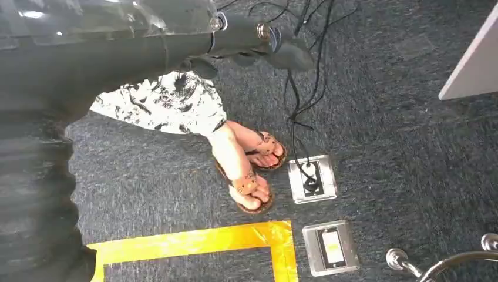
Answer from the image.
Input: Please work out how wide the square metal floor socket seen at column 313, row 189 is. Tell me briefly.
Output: Just about 12.1 cm.
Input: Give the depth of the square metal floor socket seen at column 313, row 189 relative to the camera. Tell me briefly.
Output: Estimated at 69.6 cm.
